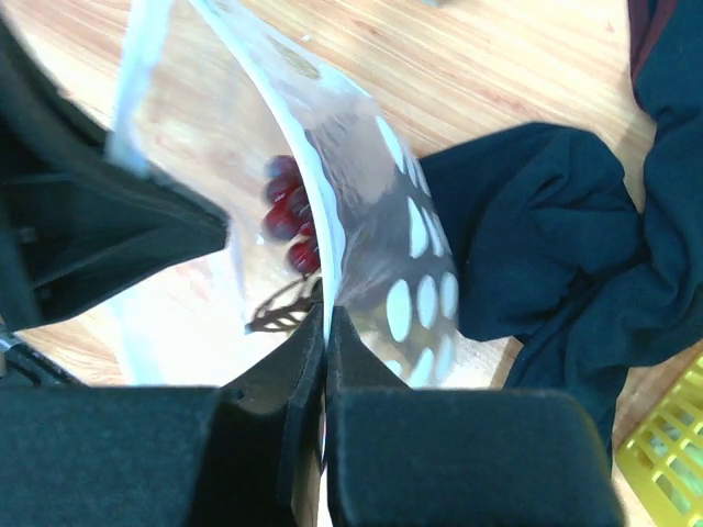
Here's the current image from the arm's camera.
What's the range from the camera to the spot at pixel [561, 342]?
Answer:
32.0 cm
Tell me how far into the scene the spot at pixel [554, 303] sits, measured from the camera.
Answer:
34.1 cm
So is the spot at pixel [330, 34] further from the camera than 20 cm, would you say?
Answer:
yep
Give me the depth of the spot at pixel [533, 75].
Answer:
36.6 cm
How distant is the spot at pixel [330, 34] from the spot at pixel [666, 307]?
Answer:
35.4 cm
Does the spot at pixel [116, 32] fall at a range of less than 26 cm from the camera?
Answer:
nope
